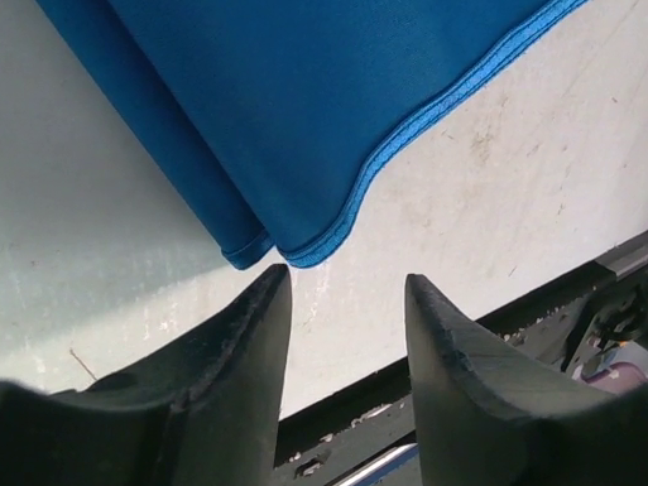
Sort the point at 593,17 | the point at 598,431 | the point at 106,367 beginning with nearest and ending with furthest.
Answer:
the point at 598,431, the point at 106,367, the point at 593,17

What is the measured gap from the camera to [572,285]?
1.166 feet

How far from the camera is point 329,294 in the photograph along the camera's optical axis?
0.19 meters

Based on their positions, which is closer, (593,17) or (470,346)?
(470,346)

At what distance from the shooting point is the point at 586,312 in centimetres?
37.6

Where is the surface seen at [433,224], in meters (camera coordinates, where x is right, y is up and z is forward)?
(0.042, 0.007, 0.207)

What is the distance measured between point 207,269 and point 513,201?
0.480ft

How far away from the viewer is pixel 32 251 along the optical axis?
119 millimetres

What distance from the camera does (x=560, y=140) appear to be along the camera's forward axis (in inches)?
9.14

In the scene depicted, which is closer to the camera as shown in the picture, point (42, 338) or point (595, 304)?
point (42, 338)

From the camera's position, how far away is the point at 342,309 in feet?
0.66

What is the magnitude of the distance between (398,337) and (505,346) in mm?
147

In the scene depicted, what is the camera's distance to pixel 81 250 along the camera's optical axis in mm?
125

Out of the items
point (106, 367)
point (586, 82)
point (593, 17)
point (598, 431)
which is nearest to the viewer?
point (598, 431)

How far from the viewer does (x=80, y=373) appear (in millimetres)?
144

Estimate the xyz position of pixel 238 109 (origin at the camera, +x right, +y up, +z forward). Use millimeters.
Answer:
(-20, 31, 125)

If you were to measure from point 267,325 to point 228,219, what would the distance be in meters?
0.04

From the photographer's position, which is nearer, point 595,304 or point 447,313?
point 447,313

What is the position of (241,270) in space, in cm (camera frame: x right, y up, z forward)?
(-2.4, -0.8, 16.0)

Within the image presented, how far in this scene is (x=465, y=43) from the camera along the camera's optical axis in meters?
0.16

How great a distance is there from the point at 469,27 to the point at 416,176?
0.05 meters

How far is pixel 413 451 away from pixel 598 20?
0.794 ft

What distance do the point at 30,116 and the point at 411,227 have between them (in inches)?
5.14
